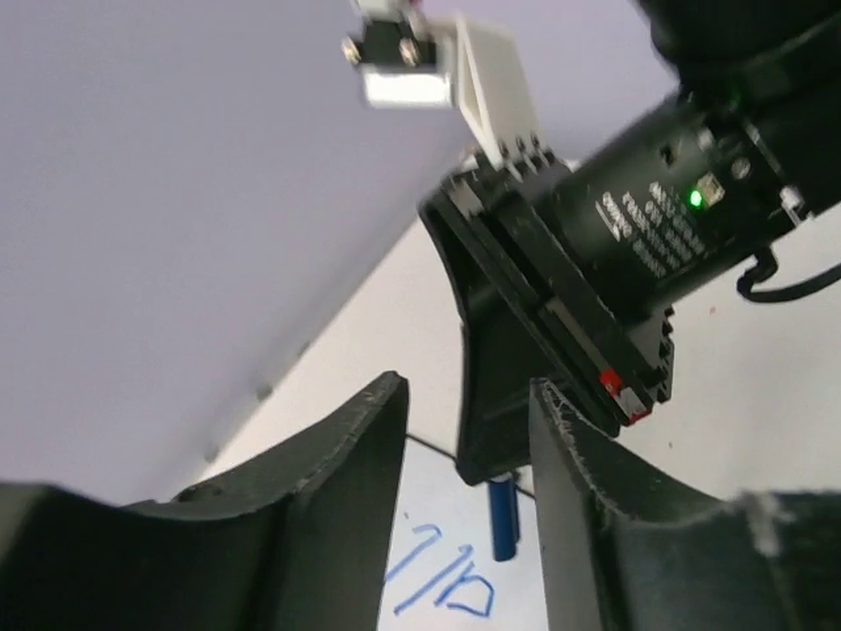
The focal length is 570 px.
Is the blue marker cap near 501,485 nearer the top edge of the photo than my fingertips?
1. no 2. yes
1

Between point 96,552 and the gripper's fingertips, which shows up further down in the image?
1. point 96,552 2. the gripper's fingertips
1

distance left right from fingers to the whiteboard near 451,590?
Left: 1.8 cm.

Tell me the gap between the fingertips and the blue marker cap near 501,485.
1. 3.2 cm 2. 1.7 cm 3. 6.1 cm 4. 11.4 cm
4

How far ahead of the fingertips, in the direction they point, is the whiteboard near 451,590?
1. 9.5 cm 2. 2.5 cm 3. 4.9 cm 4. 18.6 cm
2

